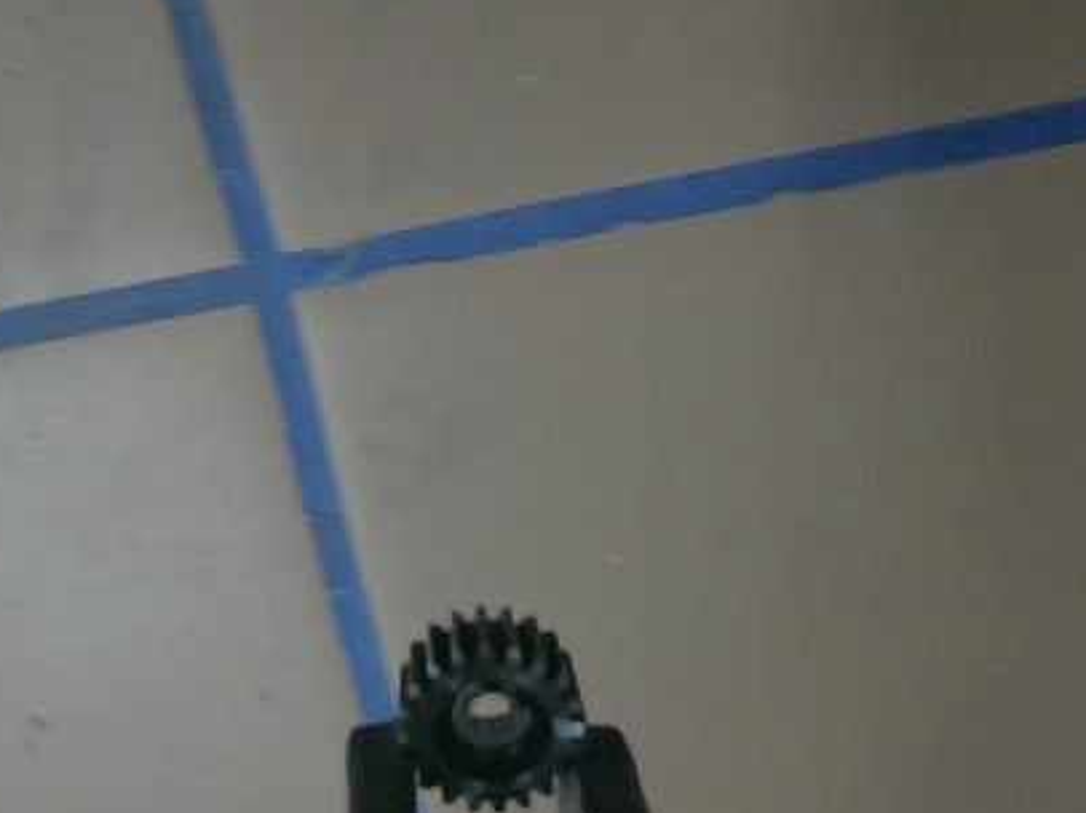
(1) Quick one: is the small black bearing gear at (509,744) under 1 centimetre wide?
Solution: No
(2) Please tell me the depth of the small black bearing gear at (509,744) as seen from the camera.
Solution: Roughly 147 millimetres.
